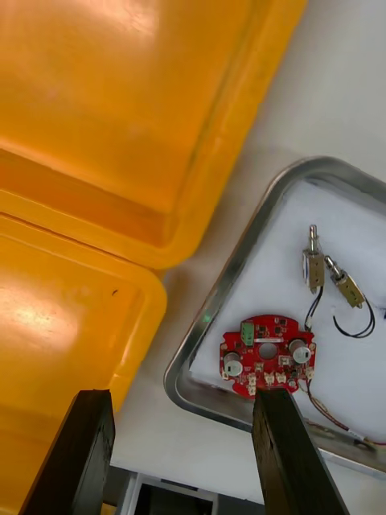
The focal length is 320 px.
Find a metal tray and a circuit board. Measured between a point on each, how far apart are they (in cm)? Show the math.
Metal tray: pixel (178, 383), depth ≈ 30.1 cm
Circuit board: pixel (261, 351), depth ≈ 30.2 cm
Offset in the image plane ≈ 8.5 cm
Depth offset = 30.2 - 30.1 = 0.1 cm
Straight-line distance = sqrt(offset in the image plane^2 + depth offset^2) = sqrt(8.5^2 + 0.1^2) = 8.5 cm
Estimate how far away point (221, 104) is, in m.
0.215
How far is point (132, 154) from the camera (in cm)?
24.5
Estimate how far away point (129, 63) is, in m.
0.222
